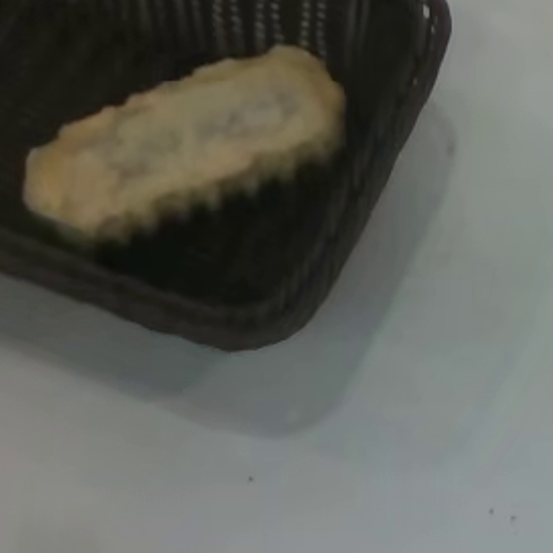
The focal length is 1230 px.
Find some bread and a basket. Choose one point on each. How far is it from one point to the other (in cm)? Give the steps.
Bread: pixel (189, 136), depth ≈ 53.6 cm
Basket: pixel (412, 23), depth ≈ 52.8 cm
Gap in the image plane ≈ 10.8 cm
Depth gap = 53.6 - 52.8 = 0.8 cm
Straight-line distance = sqrt(gap in the image plane^2 + depth gap^2) = sqrt(10.8^2 + 0.8^2) = 10.8 cm
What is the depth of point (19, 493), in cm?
53.0
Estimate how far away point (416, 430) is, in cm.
54.6
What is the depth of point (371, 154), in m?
0.496
